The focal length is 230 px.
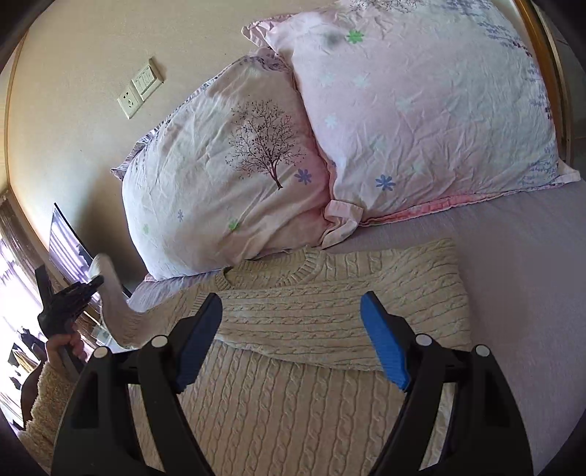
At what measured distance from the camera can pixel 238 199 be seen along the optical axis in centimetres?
34.2

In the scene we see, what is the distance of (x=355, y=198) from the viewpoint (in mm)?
301

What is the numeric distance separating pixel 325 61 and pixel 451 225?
0.274m

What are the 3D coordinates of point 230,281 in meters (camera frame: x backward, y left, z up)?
(-0.373, 0.106, -0.072)

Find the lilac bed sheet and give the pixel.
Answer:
[531,293]

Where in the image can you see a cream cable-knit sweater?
(330, 315)

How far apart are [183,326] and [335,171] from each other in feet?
1.009

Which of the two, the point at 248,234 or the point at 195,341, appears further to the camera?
the point at 248,234

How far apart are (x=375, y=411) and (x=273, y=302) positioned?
189 millimetres

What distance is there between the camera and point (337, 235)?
32.1cm

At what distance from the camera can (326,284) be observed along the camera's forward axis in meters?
0.267

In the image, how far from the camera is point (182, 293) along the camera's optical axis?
0.407 m

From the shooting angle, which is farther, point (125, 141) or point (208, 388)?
point (125, 141)

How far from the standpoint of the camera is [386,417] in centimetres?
12.0

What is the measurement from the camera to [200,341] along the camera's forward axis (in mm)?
81

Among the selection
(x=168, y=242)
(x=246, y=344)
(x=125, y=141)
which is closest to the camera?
(x=246, y=344)

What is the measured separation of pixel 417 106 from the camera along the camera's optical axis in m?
0.193

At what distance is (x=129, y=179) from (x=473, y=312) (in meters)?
0.673

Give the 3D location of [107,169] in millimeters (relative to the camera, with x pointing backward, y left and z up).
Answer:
(-545, 633, 239)

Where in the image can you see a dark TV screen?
(66, 249)
